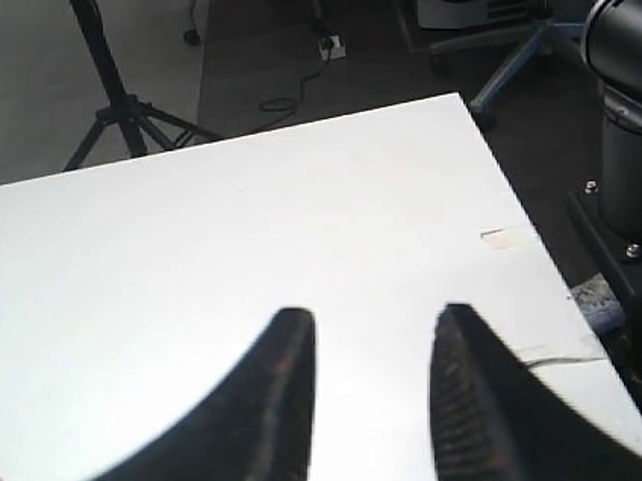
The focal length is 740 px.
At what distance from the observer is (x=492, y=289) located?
492 millimetres

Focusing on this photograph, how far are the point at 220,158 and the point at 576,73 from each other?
143.8cm

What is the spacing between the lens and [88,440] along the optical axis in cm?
46.0

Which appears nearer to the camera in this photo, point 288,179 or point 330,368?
point 330,368

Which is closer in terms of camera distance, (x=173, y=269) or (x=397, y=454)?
(x=397, y=454)

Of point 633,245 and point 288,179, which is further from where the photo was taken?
point 288,179

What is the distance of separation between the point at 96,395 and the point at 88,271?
0.410 ft

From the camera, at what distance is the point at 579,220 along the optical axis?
0.512 m

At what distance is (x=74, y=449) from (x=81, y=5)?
1.051 meters

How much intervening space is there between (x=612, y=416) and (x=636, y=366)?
60mm

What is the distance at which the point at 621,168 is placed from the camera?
0.452 meters

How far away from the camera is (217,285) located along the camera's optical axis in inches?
21.38

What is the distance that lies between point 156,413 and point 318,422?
101mm

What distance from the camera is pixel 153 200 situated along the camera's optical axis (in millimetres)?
640

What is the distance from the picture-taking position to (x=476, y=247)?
0.525 m

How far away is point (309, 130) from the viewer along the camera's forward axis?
2.237 ft

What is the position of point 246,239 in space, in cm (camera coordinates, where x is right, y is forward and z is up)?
(-5.7, 57.8, 0.1)

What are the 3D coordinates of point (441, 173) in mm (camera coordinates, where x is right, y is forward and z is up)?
(98, 598, 55)

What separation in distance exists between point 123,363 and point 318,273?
14.2cm

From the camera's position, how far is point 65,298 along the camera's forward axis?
1.843 feet

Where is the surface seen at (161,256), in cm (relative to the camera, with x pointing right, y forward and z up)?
(-12.1, 57.9, -1.2)
